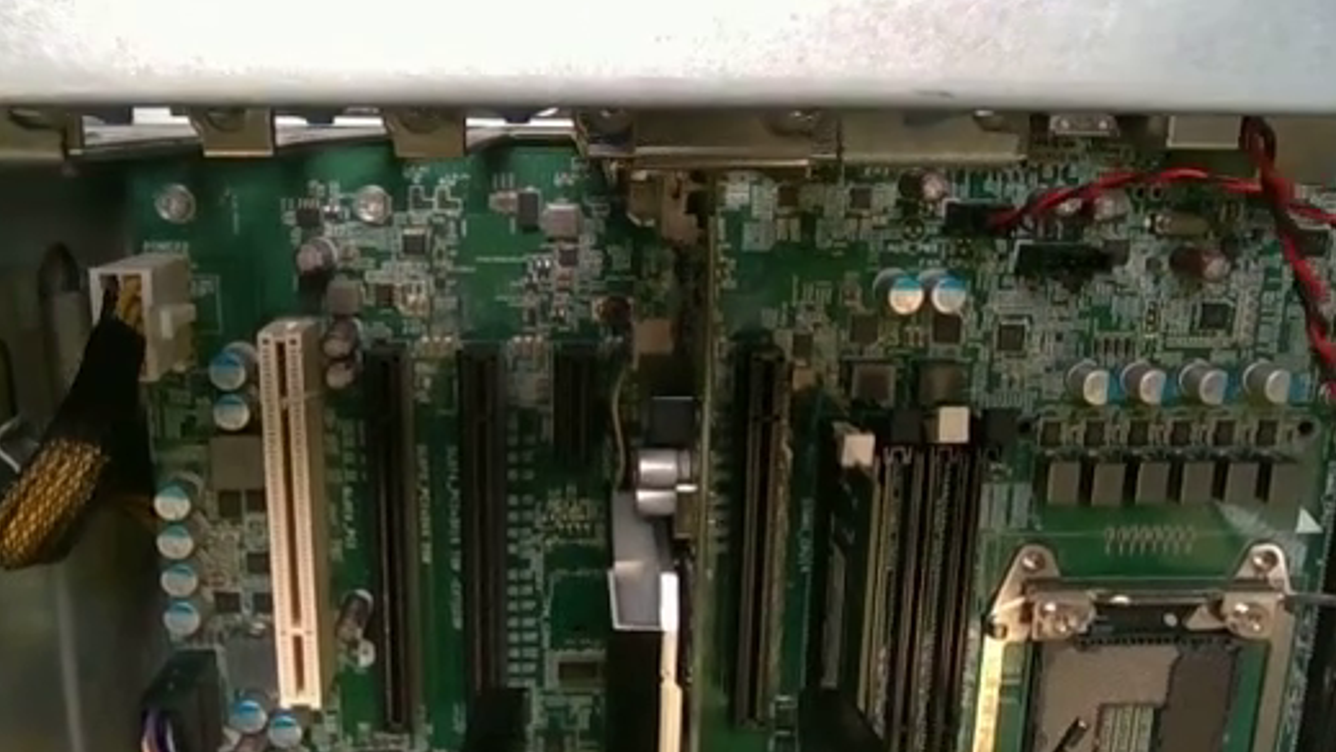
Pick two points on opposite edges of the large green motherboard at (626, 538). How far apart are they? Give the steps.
True size ≈ 26.9 cm
Endpoints: (160, 542), (1326, 533)
Size in pixels = sqrt((1326 - 160)^2 + (542 - 533)^2) = 1166 px
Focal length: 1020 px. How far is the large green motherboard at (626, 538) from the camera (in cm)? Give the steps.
Depth = focal length * true size / size in pixels = 1020 * 26.9 / 1166 = 23.5 cm
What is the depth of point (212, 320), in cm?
21.9
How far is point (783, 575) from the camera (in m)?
0.233
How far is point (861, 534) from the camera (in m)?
0.207
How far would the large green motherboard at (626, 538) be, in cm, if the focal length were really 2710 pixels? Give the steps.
Depth = focal length * true size / size in pixels = 2710 * 26.9 / 1166 = 62.5 cm
